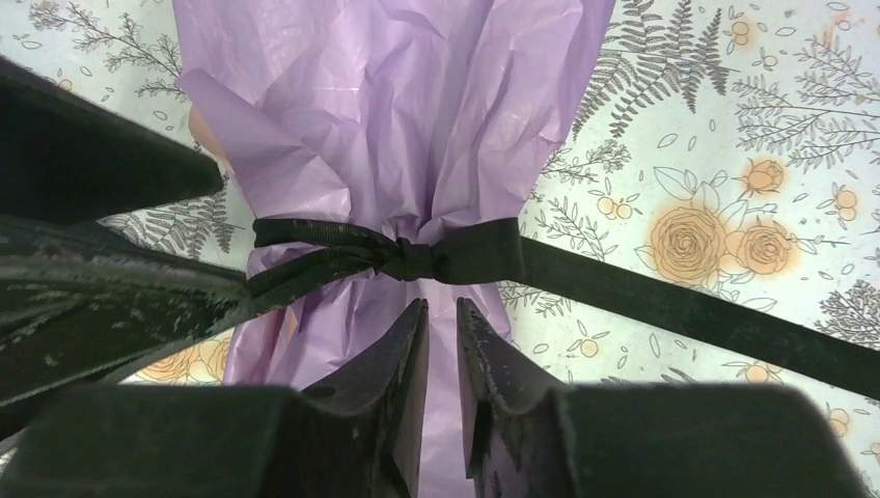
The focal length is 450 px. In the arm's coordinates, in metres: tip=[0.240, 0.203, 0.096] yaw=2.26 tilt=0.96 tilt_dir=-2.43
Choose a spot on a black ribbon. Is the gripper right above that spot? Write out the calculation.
Black ribbon: pixel (484, 254)
Spot straight below the gripper: (447, 304)
Gap right in the picture ≈ 0.016 m
Gap up in the picture ≈ 0.021 m
Picture right, in the arm's axes = (cos(yaw), sin(yaw)) = (cos(2.26), sin(2.26)) = (-0.636, 0.772)
Picture up, in the arm's axes = (-sin(yaw), cos(yaw)) = (-0.772, -0.636)
Move = gap right * picture right + gap up * picture up = 0.016 * (-0.636, 0.772) + 0.021 * (-0.772, -0.636) = (-0.026, -0.001) m
Target = tip + move = (0.240, 0.203) + (-0.026, -0.001) = (0.214, 0.202) m
Distance to move = sqrt((-0.026)^2 + (-0.001)^2) = 0.026 m
Lined up (within 0.02 m)? 0.026 >= 0.02, so no
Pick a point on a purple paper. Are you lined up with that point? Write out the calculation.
Purple paper: pixel (386, 106)
Spot straight below the gripper: (447, 304)
Gap right in the picture ≈ -0.026 m
Gap up in the picture ≈ 0.088 m
Picture right, in the arm's axes = (cos(yaw), sin(yaw)) = (cos(2.26), sin(2.26)) = (-0.636, 0.772)
Picture up, in the arm's axes = (-sin(yaw), cos(yaw)) = (-0.772, -0.636)
Move = gap right * picture right + gap up * picture up = -0.026 * (-0.636, 0.772) + 0.088 * (-0.772, -0.636) = (-0.051, -0.076) m
Target = tip + move = (0.240, 0.203) + (-0.051, -0.076) = (0.189, 0.127) m
Distance to move = sqrt((-0.051)^2 + (-0.076)^2) = 0.092 m
Lined up (within 0.02 m)? 0.092 >= 0.02, so no
